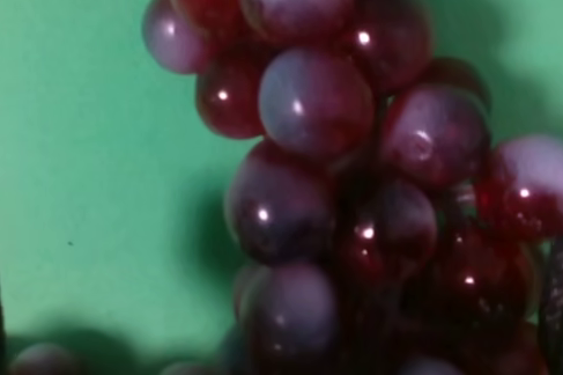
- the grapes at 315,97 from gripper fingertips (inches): 1.4
